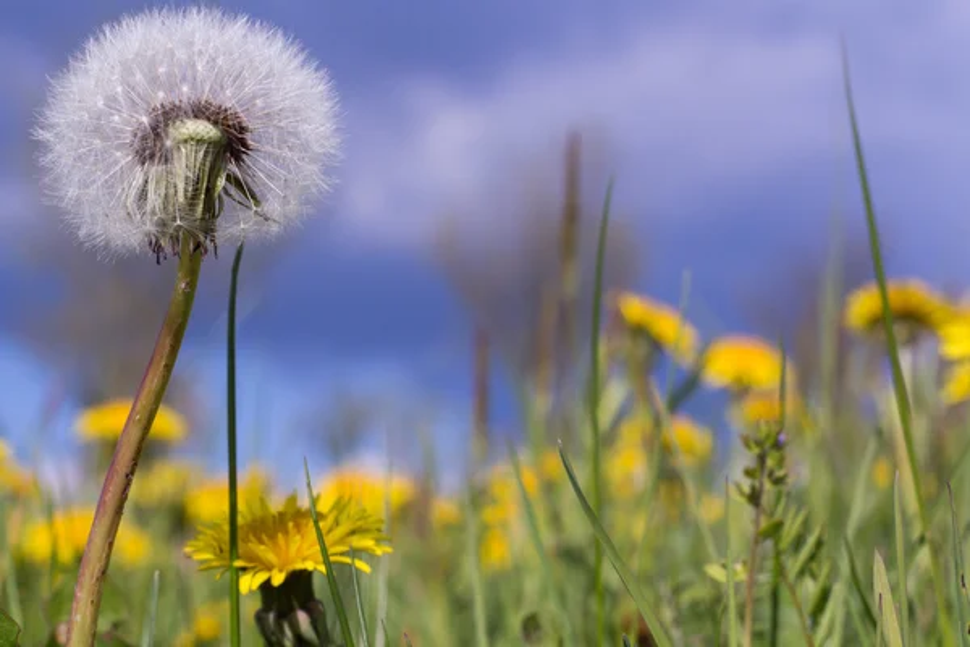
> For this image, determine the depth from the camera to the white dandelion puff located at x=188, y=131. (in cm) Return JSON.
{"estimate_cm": 23.3}
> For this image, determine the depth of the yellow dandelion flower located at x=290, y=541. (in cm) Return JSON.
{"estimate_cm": 26.4}
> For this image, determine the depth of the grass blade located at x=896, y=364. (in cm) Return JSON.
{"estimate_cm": 25.6}
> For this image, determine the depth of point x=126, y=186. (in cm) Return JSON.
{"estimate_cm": 24.6}
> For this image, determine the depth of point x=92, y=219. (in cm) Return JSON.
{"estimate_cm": 25.0}
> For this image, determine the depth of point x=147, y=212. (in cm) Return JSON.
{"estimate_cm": 23.7}
